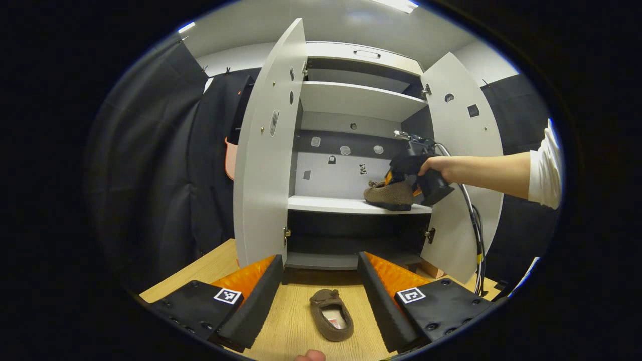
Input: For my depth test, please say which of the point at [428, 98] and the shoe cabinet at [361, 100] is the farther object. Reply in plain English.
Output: Between the point at [428, 98] and the shoe cabinet at [361, 100], the object deeper in the scene is the shoe cabinet at [361, 100].
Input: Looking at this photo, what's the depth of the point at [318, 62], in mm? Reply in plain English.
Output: Looking through the camera, the point at [318, 62] is about 475 millimetres away.
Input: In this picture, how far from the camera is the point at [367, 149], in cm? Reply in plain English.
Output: The camera sees the point at [367, 149] at a depth of 72.8 centimetres.
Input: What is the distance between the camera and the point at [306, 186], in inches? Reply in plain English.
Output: The distance from the camera to the point at [306, 186] is 29.4 inches.
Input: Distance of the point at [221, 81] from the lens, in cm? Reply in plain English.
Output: The estimated depth of the point at [221, 81] from the camera is 83.0 centimetres.
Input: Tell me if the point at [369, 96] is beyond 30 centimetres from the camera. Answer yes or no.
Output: yes
